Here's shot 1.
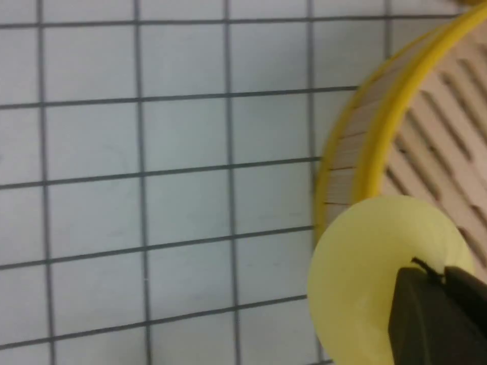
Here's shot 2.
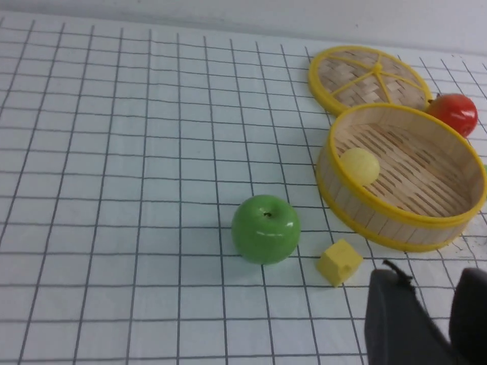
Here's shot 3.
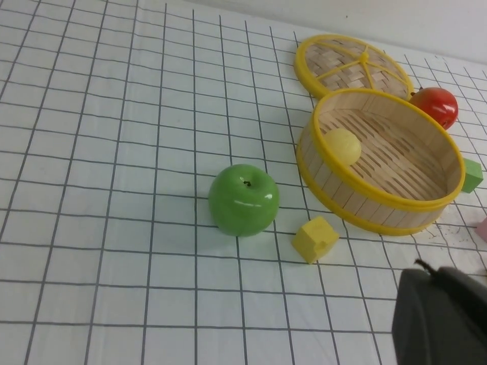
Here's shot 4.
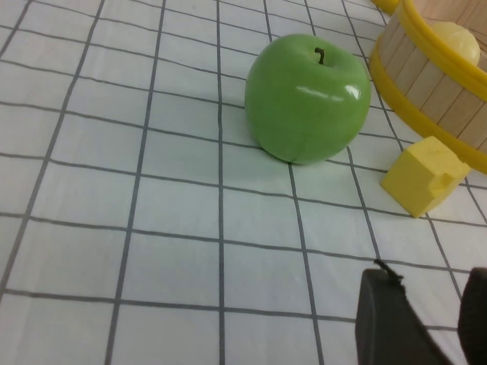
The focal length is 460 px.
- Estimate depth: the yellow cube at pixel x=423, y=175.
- around 0.29 m
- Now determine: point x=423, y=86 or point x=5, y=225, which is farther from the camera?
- point x=423, y=86
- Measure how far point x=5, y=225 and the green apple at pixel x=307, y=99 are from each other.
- around 0.17 m
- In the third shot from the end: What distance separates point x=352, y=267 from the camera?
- around 0.51 m
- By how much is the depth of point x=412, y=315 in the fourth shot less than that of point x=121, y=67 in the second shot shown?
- 0.66 m
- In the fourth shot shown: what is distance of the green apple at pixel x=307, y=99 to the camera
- around 0.26 m
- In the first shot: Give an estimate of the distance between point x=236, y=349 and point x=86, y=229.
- around 0.11 m
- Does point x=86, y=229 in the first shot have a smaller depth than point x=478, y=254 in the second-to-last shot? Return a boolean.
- true
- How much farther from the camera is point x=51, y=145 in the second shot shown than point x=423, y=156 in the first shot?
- 0.36 m
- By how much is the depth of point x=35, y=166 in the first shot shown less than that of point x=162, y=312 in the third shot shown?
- 0.20 m
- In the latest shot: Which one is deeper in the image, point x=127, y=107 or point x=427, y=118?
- point x=427, y=118
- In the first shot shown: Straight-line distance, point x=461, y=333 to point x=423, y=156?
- around 0.19 m
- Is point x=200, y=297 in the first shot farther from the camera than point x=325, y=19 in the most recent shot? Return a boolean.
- false
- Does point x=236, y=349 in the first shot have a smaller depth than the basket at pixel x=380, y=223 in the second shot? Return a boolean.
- true
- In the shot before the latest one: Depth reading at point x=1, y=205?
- around 0.48 m
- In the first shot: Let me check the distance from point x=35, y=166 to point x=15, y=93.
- around 0.04 m
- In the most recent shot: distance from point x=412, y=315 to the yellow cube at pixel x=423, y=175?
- around 0.21 m
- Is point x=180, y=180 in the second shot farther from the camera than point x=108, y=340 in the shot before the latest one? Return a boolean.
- true
